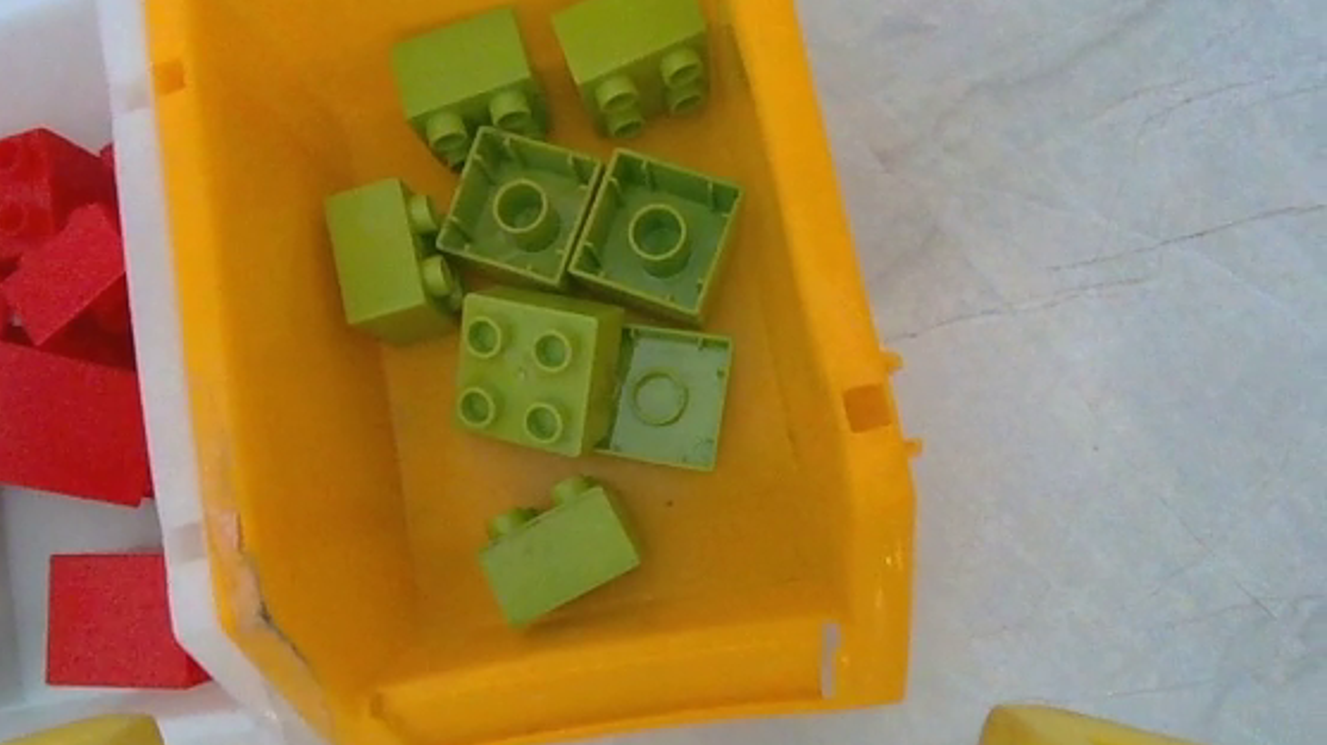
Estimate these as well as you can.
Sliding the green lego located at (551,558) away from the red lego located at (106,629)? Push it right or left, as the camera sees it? right
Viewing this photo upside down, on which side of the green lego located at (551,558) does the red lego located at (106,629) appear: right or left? right
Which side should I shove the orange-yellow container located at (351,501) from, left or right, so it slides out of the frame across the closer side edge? right
